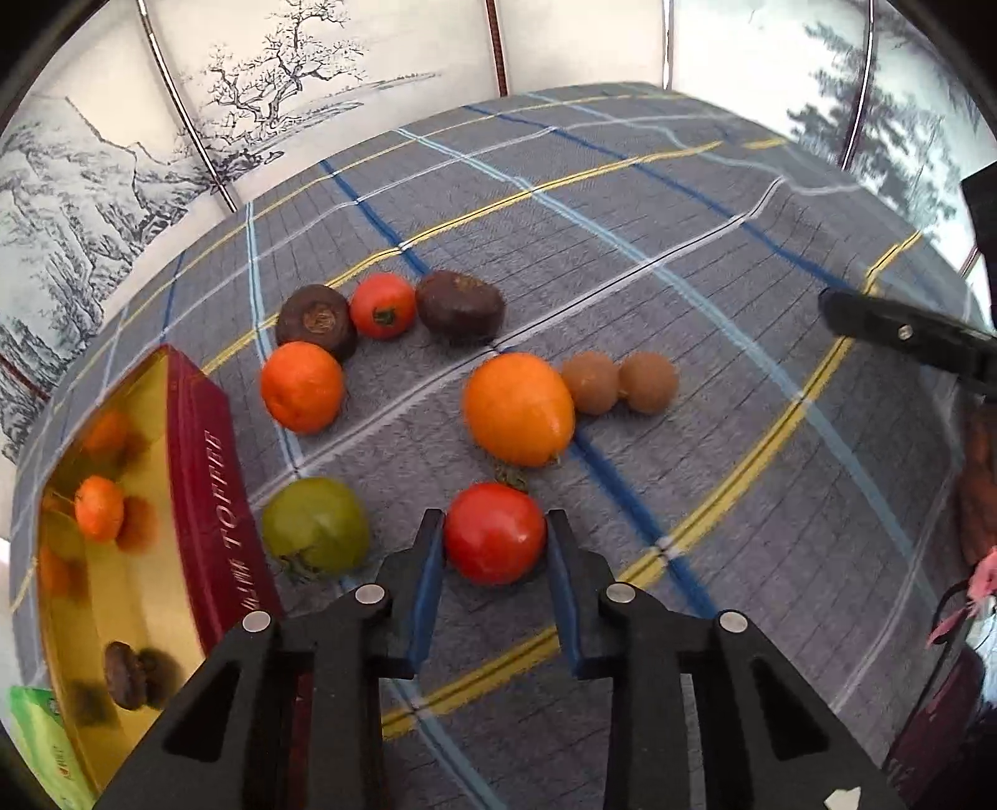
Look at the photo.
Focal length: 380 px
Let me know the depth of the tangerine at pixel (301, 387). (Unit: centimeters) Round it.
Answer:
Close to 13 cm.
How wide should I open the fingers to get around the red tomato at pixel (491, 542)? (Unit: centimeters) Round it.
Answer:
Maybe 3 cm.
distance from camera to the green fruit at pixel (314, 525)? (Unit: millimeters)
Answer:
106 mm.
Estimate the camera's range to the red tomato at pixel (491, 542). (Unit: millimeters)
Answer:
I'd say 100 mm.
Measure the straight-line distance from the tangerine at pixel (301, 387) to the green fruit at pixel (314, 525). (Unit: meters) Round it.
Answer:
Around 0.06 m.
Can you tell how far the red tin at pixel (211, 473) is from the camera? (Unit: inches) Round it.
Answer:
About 5 in.
